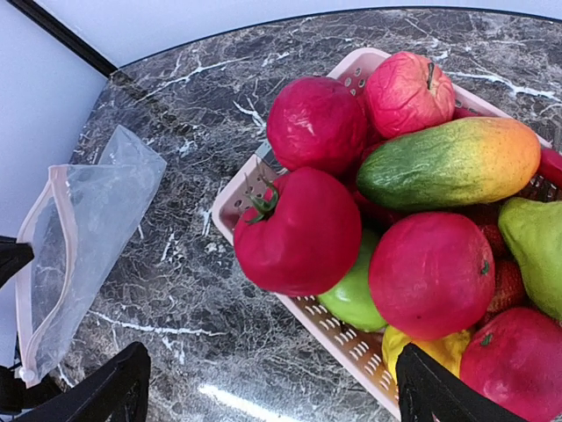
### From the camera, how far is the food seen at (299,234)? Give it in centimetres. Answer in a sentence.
The range from the camera to the food seen at (299,234) is 15.1 centimetres.

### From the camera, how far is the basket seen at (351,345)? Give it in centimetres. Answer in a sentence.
Measured from the camera, the basket seen at (351,345) is 19.4 centimetres away.

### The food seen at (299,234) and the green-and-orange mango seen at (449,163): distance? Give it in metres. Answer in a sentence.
The distance separating the food seen at (299,234) and the green-and-orange mango seen at (449,163) is roughly 0.089 metres.

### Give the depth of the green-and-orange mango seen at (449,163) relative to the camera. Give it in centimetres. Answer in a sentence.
The green-and-orange mango seen at (449,163) lies at roughly 14.0 centimetres from the camera.

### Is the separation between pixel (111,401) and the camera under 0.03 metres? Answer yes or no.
No.

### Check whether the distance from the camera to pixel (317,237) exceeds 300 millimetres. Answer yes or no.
No.

